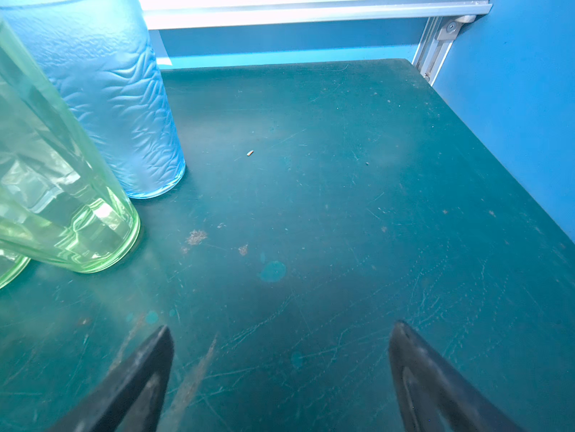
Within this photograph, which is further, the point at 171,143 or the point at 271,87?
the point at 271,87

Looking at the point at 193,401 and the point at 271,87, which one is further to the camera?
the point at 271,87

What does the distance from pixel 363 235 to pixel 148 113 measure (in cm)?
18.7

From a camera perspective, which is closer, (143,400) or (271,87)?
(143,400)

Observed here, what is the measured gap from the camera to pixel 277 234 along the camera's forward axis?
201 mm

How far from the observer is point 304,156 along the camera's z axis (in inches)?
9.98

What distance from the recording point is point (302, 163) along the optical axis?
248 mm

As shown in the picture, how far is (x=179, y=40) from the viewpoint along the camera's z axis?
33.1 cm

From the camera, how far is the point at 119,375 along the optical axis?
0.068 m

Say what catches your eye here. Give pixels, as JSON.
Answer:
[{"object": "green glass", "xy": [22, 168]}]

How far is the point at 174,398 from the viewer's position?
141 millimetres

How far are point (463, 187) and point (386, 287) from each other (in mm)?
132

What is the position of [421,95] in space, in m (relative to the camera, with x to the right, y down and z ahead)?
(0.179, -0.152, 0.327)

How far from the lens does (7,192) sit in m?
0.104

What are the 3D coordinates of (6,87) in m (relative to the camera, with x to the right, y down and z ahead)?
(-0.112, -0.048, 0.087)

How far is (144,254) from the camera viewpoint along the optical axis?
0.612 feet

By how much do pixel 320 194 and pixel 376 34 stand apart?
28.7 cm

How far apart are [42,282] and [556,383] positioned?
33.6 cm
